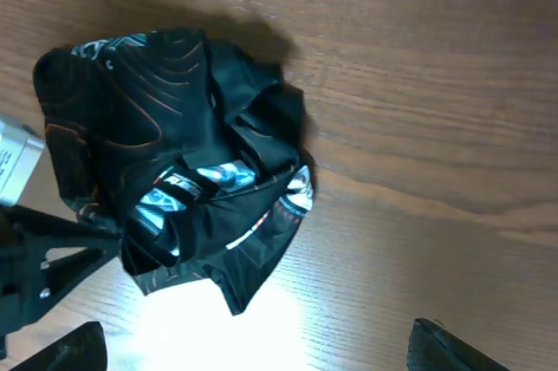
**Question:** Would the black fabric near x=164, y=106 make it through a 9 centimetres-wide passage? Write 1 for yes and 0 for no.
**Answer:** 0

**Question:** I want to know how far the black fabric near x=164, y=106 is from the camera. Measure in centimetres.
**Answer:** The depth is 28.2 centimetres.

